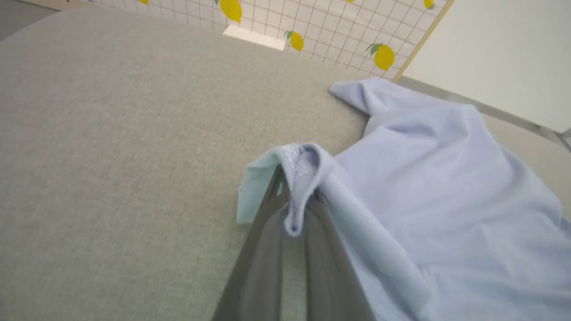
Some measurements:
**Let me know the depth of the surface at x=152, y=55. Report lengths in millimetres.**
273 mm

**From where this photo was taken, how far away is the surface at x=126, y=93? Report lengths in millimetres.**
226 mm

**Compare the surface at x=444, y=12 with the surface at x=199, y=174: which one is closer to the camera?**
The surface at x=199, y=174

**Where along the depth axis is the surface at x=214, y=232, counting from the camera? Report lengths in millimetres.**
168 mm

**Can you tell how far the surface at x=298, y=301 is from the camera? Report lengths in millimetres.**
150 mm

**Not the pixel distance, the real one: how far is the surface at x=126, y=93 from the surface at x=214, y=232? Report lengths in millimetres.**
175 mm

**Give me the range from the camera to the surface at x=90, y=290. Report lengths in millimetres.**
134 mm

